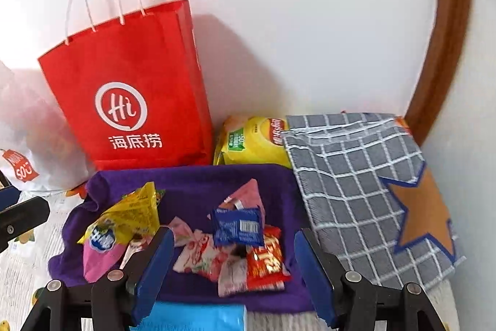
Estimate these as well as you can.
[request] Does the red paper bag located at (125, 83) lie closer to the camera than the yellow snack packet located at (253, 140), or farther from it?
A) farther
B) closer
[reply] B
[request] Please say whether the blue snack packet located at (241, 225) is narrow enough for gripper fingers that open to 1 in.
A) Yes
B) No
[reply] B
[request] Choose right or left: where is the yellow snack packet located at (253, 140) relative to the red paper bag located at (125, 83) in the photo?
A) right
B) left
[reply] A
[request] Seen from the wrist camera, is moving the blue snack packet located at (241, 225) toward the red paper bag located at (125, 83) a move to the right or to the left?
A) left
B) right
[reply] A
